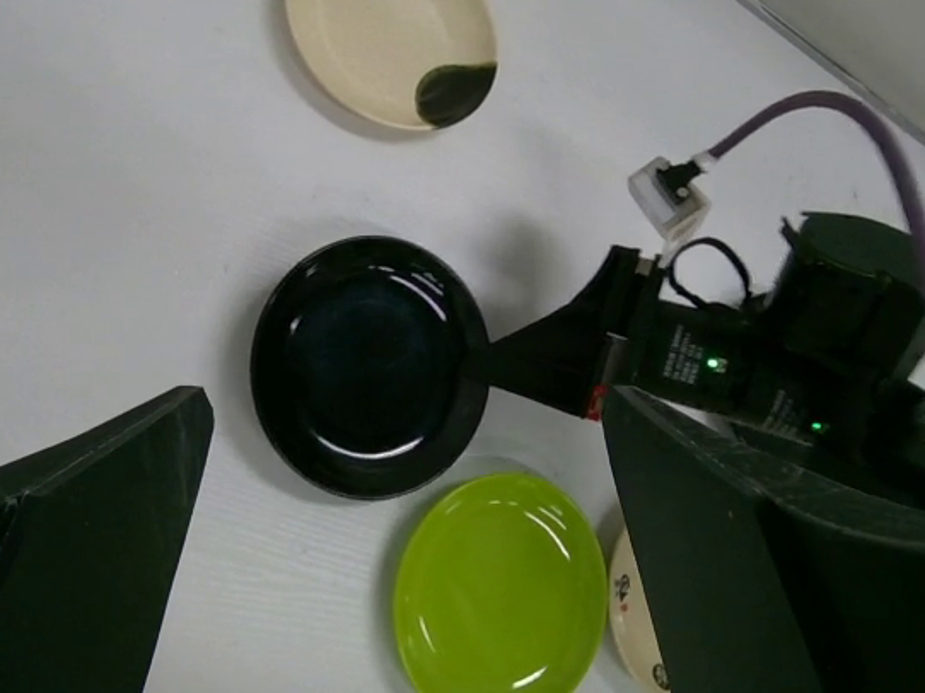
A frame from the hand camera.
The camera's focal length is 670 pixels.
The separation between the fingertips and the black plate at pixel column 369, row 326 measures 25.4 centimetres.
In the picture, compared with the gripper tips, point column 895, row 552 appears lower.
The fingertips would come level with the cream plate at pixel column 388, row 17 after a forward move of 36.0 centimetres.
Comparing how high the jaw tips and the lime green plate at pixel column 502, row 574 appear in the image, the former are higher.
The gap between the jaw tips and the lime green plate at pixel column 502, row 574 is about 30.3 centimetres.
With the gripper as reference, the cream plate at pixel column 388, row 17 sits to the left.
